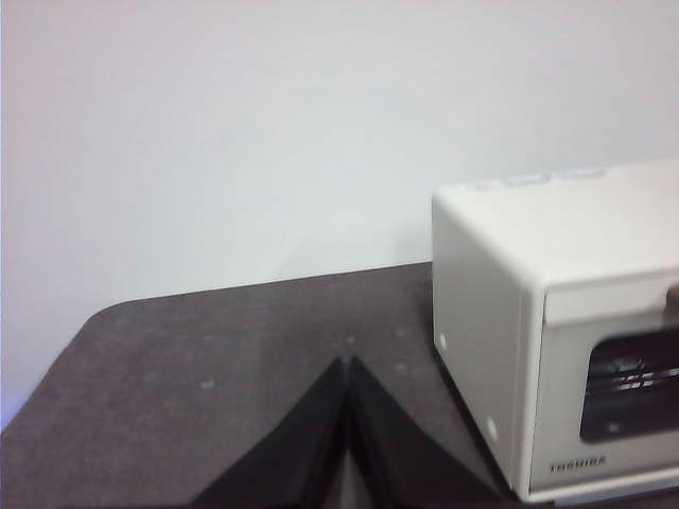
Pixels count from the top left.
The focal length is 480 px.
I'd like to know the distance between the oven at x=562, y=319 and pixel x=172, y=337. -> about 51.8 cm
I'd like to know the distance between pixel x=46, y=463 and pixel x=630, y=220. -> about 53.9 cm
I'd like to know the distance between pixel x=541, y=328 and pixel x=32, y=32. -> about 68.0 cm
